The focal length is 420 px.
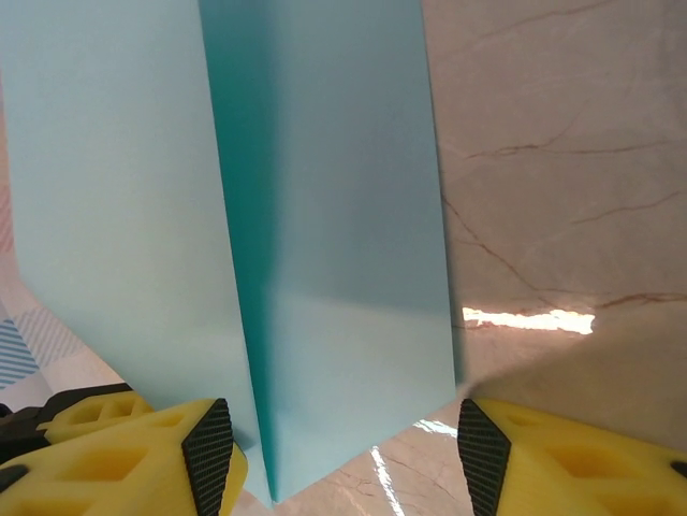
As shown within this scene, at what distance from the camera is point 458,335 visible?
0.281ft

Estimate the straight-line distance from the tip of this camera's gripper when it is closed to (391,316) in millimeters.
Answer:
25

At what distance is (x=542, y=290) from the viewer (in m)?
0.07

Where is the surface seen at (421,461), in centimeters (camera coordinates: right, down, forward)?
(2.2, 5.3, 11.1)

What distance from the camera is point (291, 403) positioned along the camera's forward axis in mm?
139

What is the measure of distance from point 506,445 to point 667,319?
0.03 m

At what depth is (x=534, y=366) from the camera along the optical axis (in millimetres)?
77

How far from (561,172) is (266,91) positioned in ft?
0.20

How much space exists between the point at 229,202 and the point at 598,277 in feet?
0.29

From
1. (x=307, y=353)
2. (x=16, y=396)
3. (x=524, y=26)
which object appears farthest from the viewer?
(x=16, y=396)

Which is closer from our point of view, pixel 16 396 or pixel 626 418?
pixel 626 418

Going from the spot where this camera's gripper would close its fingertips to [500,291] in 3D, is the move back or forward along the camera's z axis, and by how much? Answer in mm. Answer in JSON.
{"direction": "back", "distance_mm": 17}

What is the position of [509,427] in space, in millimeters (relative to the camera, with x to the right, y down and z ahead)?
(30, 29, 73)

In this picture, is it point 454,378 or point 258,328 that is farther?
point 258,328

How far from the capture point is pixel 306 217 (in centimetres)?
10.0

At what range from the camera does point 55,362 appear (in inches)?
18.27

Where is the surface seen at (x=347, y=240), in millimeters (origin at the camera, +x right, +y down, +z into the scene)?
(2, -4, 95)

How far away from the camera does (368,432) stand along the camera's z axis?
11.9cm

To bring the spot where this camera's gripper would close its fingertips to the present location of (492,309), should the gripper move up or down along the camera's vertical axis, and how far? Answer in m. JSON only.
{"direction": "up", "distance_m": 0.026}

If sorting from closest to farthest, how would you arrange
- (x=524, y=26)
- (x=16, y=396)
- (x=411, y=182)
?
1. (x=524, y=26)
2. (x=411, y=182)
3. (x=16, y=396)

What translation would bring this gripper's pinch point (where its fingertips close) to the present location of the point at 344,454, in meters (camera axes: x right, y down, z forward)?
(0.000, 0.026, 0.040)

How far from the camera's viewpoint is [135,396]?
0.497 ft

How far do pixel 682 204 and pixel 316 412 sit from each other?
0.11 m

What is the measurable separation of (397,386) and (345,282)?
0.095ft

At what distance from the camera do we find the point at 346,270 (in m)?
0.10

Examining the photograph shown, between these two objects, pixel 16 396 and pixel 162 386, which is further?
pixel 16 396
